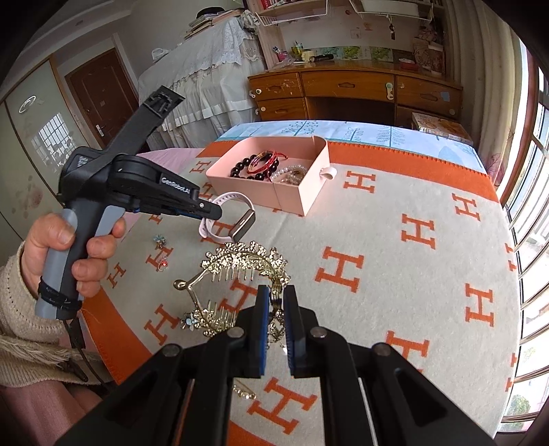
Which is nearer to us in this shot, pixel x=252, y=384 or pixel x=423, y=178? pixel x=252, y=384
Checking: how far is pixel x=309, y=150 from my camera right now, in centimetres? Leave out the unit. 33
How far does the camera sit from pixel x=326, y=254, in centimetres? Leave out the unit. 23
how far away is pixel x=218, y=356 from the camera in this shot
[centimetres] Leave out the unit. 6
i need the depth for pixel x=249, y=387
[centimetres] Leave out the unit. 16
